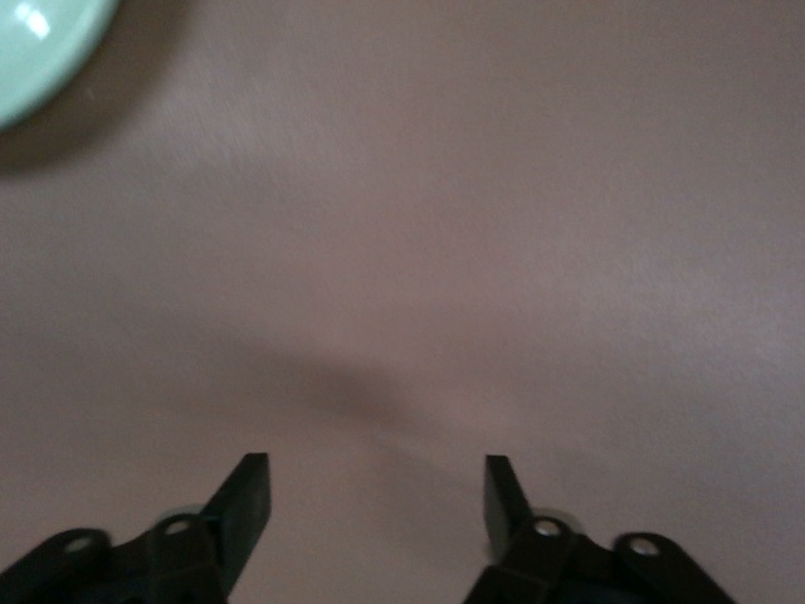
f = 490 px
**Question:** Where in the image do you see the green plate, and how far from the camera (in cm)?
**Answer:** (32, 49), 17.9cm

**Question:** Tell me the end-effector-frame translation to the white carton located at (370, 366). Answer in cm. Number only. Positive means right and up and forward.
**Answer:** White carton not found.

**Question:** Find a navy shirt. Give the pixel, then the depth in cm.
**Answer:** Navy shirt not found.

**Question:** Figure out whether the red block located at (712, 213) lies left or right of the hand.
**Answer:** No red block in this image.

